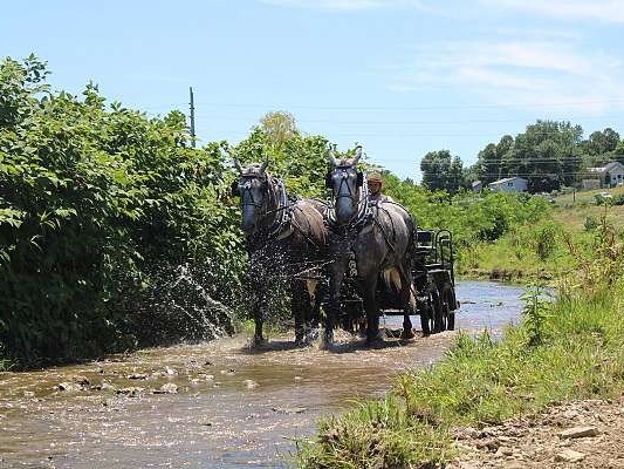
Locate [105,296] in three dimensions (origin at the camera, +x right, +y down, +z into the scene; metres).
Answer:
(-2.79, 0.83, 13.89)

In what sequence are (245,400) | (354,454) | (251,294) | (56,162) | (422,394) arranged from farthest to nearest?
1. (251,294)
2. (56,162)
3. (245,400)
4. (422,394)
5. (354,454)

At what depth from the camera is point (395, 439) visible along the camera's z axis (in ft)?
21.4

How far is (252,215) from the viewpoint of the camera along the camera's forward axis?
44.4 ft

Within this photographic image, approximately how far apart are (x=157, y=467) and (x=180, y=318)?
833 cm

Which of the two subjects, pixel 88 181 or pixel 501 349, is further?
pixel 88 181

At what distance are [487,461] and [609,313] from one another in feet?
16.3

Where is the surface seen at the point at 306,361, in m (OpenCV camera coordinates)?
(-0.07, 1.57, 12.71)

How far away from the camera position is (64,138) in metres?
13.2

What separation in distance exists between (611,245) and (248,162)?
690 centimetres

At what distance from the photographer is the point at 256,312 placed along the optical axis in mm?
14636

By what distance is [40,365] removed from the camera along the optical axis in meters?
12.6

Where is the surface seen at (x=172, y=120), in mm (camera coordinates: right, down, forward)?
(-2284, -1872, 16845)

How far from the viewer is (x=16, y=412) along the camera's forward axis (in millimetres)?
9351

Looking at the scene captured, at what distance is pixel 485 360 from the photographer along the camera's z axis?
9542 millimetres

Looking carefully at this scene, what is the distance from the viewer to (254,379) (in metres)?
11.3

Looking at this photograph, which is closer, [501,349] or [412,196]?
[501,349]

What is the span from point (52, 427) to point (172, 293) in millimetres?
6713

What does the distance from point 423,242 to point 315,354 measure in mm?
4854

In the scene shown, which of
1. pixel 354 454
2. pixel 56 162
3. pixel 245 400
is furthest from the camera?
pixel 56 162

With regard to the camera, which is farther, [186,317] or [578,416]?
[186,317]

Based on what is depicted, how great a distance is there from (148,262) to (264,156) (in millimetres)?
3729

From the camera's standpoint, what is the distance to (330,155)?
13306 mm
